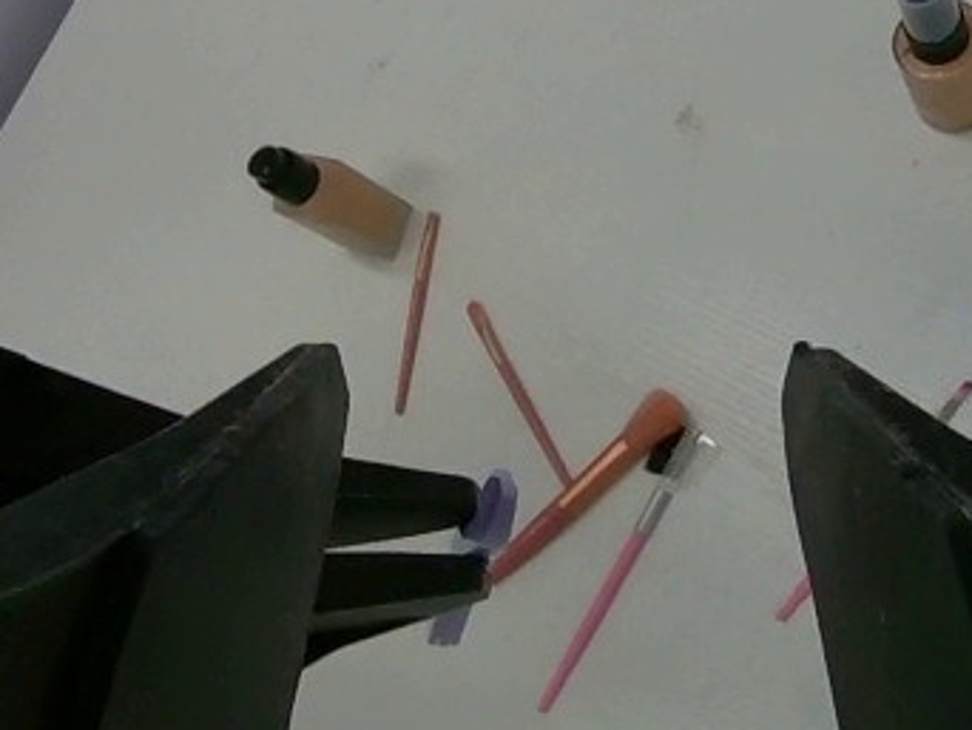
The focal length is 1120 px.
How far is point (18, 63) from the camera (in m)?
0.809
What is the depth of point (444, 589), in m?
0.185
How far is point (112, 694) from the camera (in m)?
0.078
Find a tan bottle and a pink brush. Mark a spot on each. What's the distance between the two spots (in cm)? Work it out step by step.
Tan bottle: at (319, 191), depth ≈ 52.4 cm
Pink brush: at (697, 441), depth ≈ 47.4 cm
Gap across the image ≈ 20.1 cm
Depth gap = 52.4 - 47.4 = 5.0 cm
Straight-line distance = √(gap across the image² + depth gap²) = √(20.1² + 5.0²) = 20.7 cm
